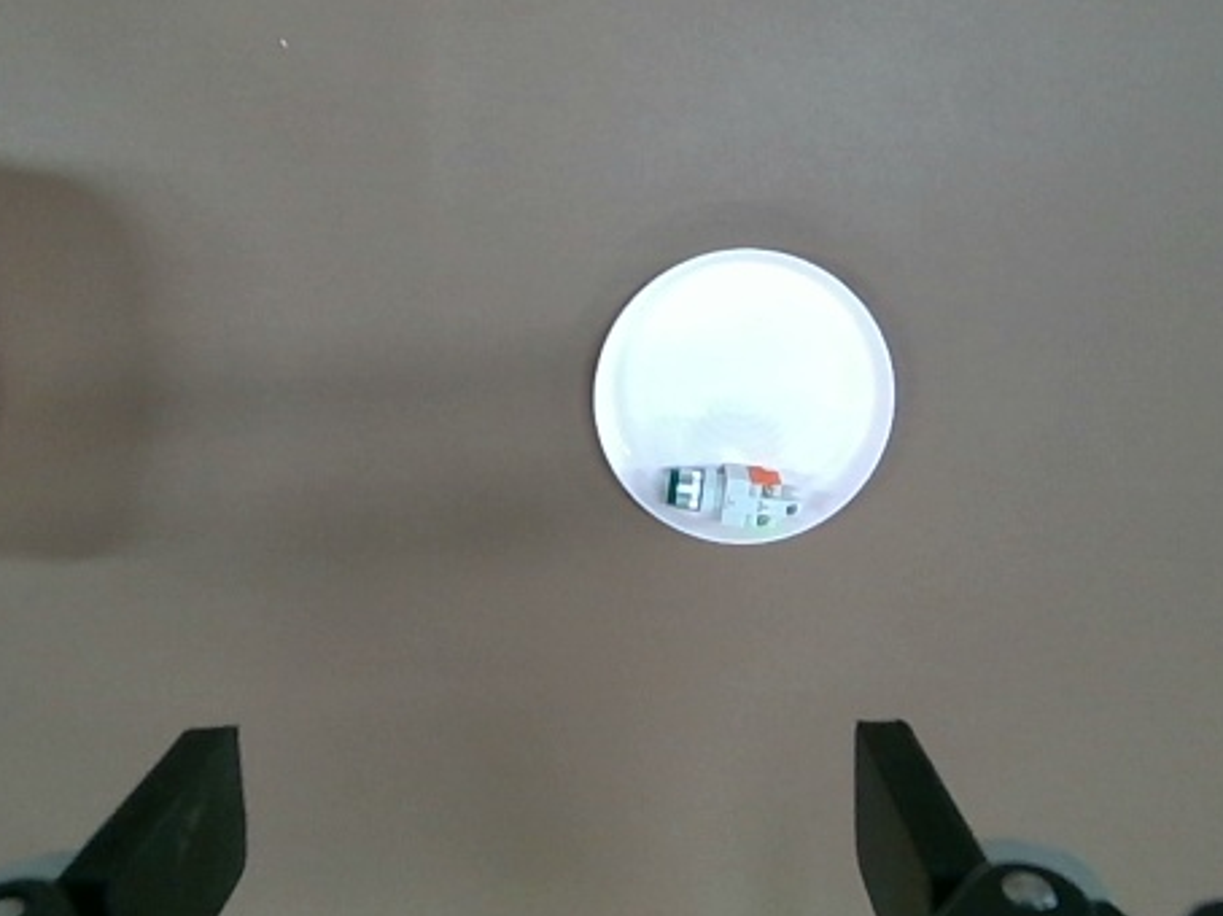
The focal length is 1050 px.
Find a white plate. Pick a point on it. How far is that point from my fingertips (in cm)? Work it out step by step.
Where the fingertips would meet: at (548, 744), depth ≈ 16.4 cm
White plate: at (747, 359), depth ≈ 65.6 cm
Forward = object depth - fingertip depth = 65.6 - 16.4 = 49.2 cm
Right of the fingertips ≈ 9.2 cm
Down from the fingertips ≈ -6.3 cm
Total distance = √(forward² + right² + down²) = √(49.2² + 9.2² + (-6.3)²) = 50.4 cm
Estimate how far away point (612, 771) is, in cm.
70.2
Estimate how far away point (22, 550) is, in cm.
69.2
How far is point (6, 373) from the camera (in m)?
0.674
